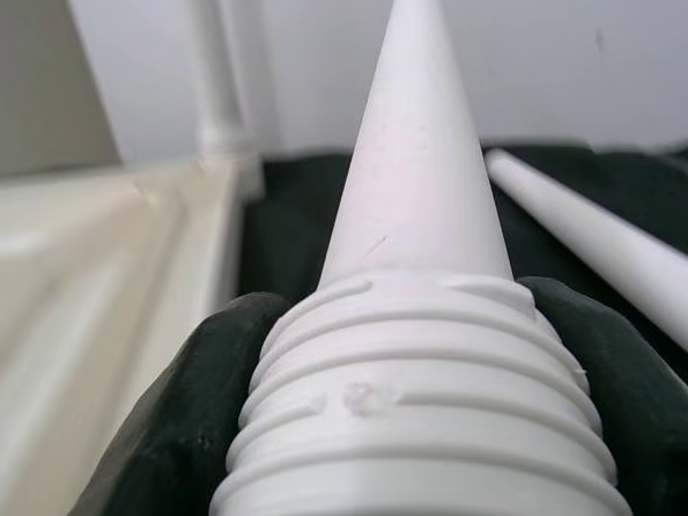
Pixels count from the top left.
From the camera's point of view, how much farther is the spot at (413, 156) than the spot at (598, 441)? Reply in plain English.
Roughly 29 millimetres.
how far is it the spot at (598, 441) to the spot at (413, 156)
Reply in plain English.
I get 56 millimetres.
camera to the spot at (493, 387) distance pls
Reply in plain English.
Approximately 60 millimetres.
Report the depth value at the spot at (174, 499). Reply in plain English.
That's 60 millimetres.
